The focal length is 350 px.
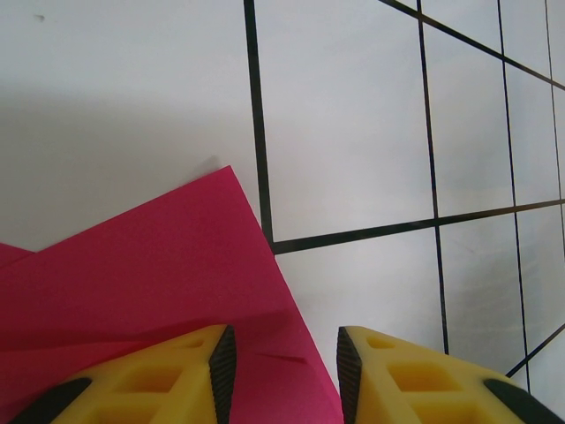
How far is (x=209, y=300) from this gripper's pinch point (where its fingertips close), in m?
0.023

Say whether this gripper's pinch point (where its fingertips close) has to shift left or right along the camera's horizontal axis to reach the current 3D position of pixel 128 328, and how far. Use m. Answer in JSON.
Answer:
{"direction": "left", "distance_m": 0.037}

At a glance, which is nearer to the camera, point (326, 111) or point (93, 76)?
point (93, 76)

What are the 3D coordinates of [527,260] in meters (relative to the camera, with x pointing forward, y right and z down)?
(0.239, 0.170, 0.032)

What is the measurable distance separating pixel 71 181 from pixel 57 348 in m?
0.036

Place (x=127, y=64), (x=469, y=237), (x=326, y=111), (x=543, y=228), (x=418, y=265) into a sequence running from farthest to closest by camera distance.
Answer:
(x=543, y=228) > (x=469, y=237) > (x=418, y=265) > (x=326, y=111) > (x=127, y=64)

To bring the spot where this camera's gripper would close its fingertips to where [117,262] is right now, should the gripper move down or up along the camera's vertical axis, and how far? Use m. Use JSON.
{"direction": "up", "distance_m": 0.023}

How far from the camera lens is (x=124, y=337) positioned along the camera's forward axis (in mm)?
81

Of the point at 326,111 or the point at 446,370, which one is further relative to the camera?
the point at 326,111

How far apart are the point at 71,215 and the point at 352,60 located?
0.113 meters

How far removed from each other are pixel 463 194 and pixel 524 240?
0.091 metres

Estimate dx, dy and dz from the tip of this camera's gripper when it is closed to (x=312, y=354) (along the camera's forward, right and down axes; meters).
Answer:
(0.021, 0.009, 0.012)

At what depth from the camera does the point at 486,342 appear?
0.644 ft

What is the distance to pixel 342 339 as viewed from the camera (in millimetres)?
86

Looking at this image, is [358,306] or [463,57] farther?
[463,57]

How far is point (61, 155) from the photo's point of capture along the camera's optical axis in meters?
0.076

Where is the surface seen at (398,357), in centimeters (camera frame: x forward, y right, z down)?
(7.1, 2.4, 2.9)

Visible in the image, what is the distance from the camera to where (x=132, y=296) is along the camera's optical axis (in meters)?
0.083

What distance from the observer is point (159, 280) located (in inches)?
3.42

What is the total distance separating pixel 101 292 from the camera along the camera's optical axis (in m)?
0.079

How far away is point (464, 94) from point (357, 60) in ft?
0.297

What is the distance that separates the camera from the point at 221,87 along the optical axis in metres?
0.101

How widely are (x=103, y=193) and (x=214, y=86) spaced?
0.043 metres

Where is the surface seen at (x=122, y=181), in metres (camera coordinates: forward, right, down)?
(0.084, -0.038, -0.008)

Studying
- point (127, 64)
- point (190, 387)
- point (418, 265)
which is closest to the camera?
point (190, 387)

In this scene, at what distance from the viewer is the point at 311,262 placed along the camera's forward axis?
0.119 metres
